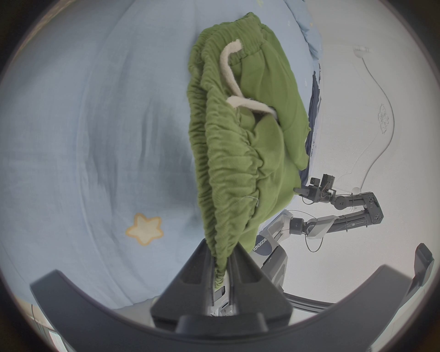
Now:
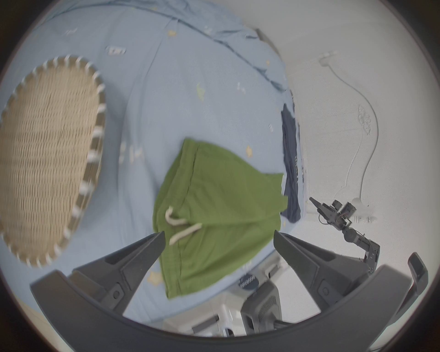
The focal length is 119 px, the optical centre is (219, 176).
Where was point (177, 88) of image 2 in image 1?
out of view
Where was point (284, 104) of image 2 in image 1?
[314, 71]
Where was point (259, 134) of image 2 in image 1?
[299, 78]
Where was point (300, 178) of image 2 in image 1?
[311, 150]
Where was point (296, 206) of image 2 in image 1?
[307, 174]
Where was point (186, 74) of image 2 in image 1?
out of view
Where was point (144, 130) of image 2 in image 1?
out of view
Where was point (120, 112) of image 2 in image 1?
out of view
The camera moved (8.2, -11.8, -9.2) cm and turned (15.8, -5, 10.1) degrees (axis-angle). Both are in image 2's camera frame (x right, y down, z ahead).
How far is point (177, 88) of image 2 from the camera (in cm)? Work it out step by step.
Same point in image 1: out of view, so can't triangulate
Estimated depth ≈ 22.4 cm
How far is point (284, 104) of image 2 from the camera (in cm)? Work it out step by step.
Same point in image 1: (314, 71)
Lens distortion: too large to triangulate
Estimated depth ≈ 68.4 cm
